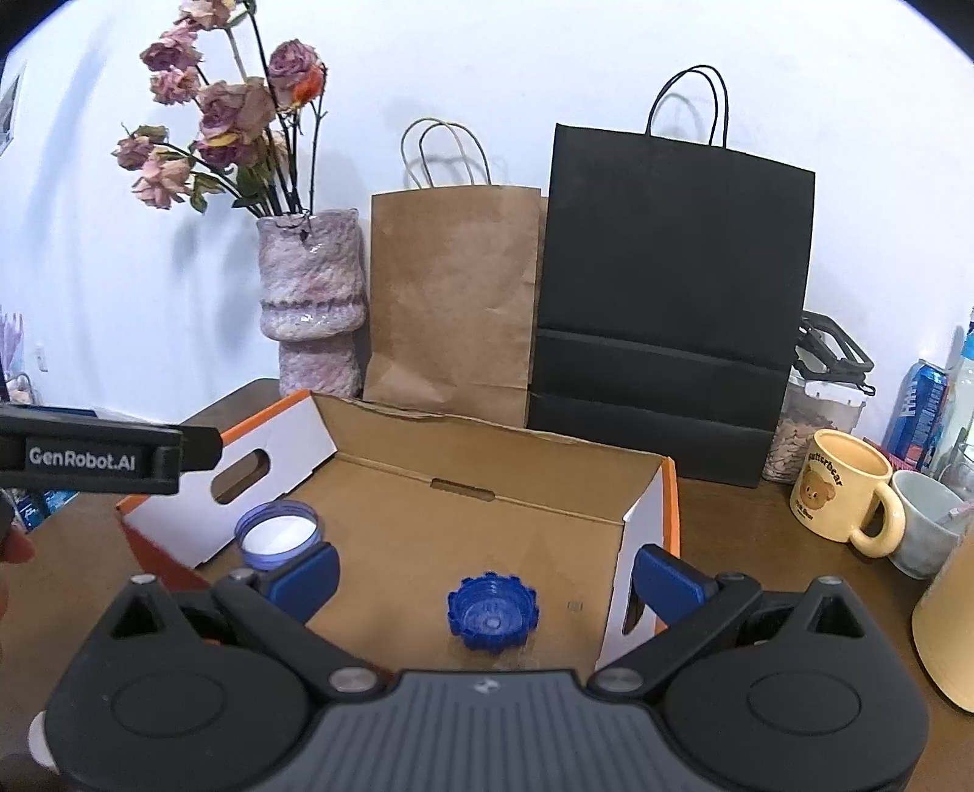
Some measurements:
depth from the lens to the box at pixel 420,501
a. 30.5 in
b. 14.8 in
b
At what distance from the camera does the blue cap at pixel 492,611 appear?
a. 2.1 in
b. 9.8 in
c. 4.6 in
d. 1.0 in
b
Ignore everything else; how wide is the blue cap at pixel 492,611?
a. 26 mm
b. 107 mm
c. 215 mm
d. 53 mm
d
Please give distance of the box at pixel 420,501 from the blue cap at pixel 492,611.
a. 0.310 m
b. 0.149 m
b
